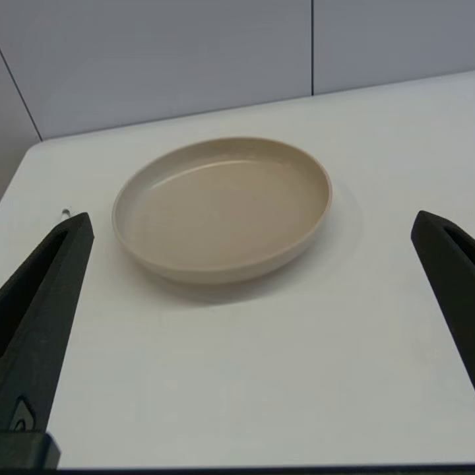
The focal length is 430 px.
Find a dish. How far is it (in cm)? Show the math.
Pixel: (223, 205)
Opposite edges: (113, 225), (331, 198)
Size in pixels = sqrt((331 - 113)^2 + (225 - 198)^2) = 220 px
True size: about 20.6 cm
Distance from the camera = focal length * true size / size in pixels = 430 * 20.6 / 220 = 40.3 cm
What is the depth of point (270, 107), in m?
0.609
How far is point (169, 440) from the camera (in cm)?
27.7
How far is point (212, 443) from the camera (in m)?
0.271
